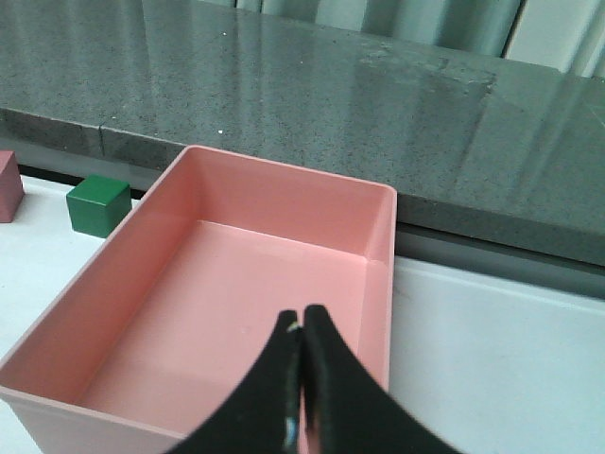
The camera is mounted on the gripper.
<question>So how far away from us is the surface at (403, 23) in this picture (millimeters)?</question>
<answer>1004 mm</answer>
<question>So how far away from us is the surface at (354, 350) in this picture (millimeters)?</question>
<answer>435 mm</answer>
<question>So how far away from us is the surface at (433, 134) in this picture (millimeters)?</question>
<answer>630 mm</answer>
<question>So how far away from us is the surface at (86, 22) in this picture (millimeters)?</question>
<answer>814 mm</answer>
